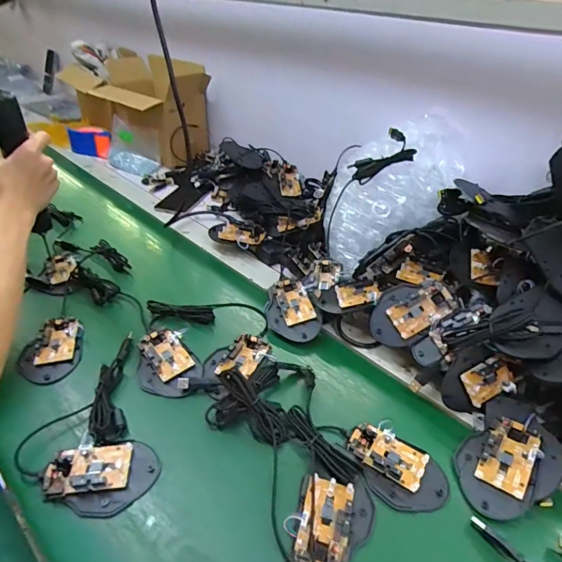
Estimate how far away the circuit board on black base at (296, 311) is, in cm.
58.5
